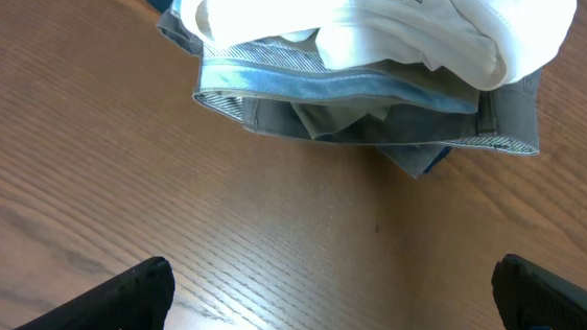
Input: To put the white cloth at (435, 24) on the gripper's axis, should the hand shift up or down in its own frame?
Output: up
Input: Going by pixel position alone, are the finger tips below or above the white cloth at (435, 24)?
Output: below
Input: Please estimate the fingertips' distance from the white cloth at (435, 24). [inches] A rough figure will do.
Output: 6 inches
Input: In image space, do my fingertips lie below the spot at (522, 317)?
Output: no
